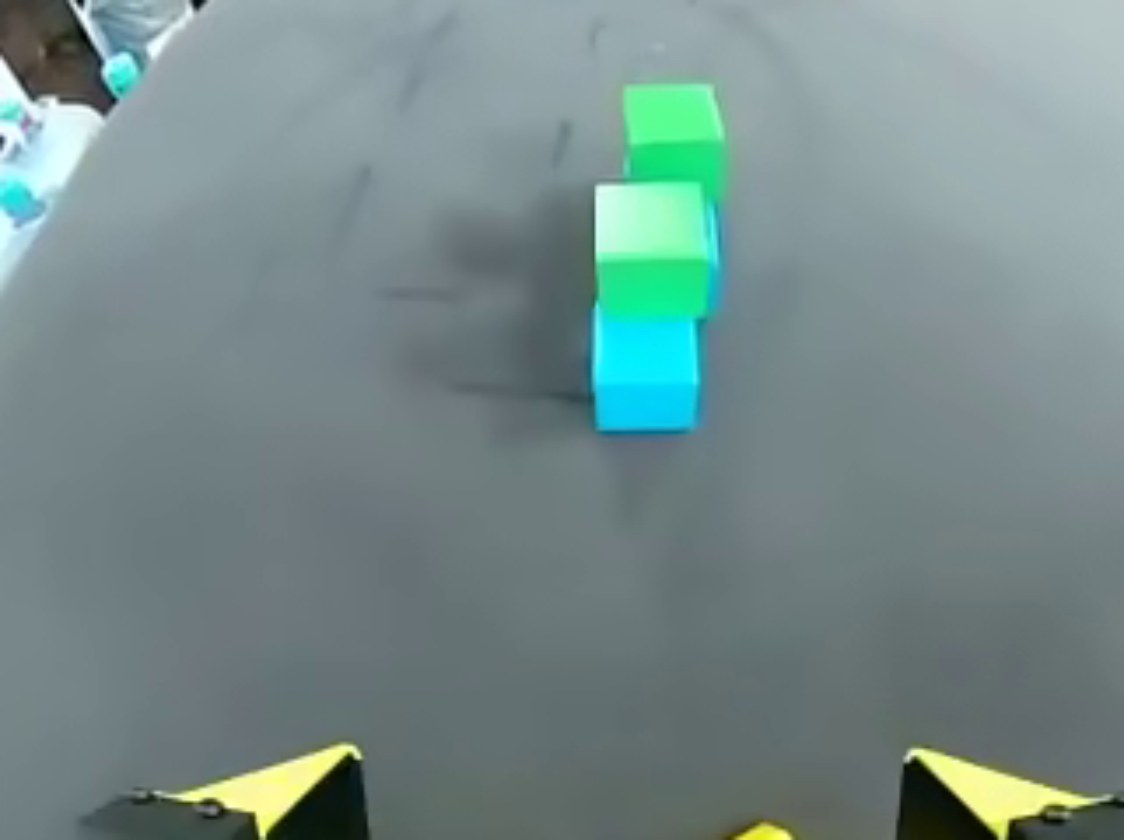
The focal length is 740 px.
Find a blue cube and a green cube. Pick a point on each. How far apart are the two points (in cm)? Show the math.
Blue cube: pixel (639, 355), depth ≈ 21.0 cm
Green cube: pixel (653, 246), depth ≈ 18.9 cm
Difference in the image plane ≈ 2.6 cm
Depth difference = 21.0 − 18.9 = 2.1 cm
Total distance = √(difference in the image plane² + depth difference²) = √(2.6² + 2.1²) = 3.3 cm
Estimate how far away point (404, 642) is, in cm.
20.9
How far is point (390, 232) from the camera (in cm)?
27.0
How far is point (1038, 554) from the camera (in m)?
0.215
